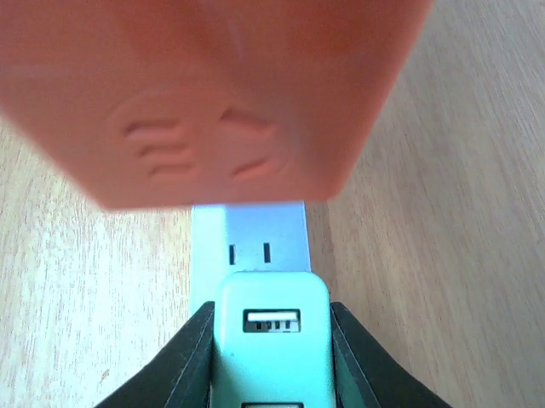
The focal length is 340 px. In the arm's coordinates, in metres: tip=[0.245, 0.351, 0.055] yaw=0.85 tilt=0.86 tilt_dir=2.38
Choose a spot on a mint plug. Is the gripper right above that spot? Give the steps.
Mint plug: pixel (272, 297)
Going straight down, the gripper lands at: (272, 320)
Error right in the image ≈ -0.001 m
Error up in the image ≈ 0.003 m
Image right, in the arm's axes = (cos(yaw), sin(yaw)) = (cos(0.85), sin(0.85)) = (0.660, 0.751)
Image up, in the arm's axes = (-sin(yaw), cos(yaw)) = (-0.751, 0.660)
Move = error right · image right + error up · image up = -0.001 · (0.660, 0.751) + 0.003 · (-0.751, 0.660) = (-0.003, 0.001) m
Goal = tip + move = (0.245, 0.351) + (-0.003, 0.001) = (0.242, 0.352) m
Length of the move = √((-0.003)² + 0.001²) = 0.003 m
Lined up (within 0.02 m)? 0.003 < 0.02, so yes
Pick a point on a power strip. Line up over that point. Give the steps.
Power strip: pixel (247, 229)
Going straight down, the gripper lands at: (272, 320)
Error right in the image ≈ -0.009 m
Error up in the image ≈ 0.032 m
Image right, in the arm's axes = (cos(yaw), sin(yaw)) = (cos(0.85), sin(0.85)) = (0.660, 0.751)
Image up, in the arm's axes = (-sin(yaw), cos(yaw)) = (-0.751, 0.660)
Move = error right · image right + error up · image up = -0.009 · (0.660, 0.751) + 0.032 · (-0.751, 0.660) = (-0.030, 0.014) m
Goal = tip + move = (0.245, 0.351) + (-0.030, 0.014) = (0.215, 0.365) m
Length of the move = √((-0.030)² + 0.014²) = 0.033 m
Lined up already (within 0.02 m)? 0.033 ≥ 0.02, so no
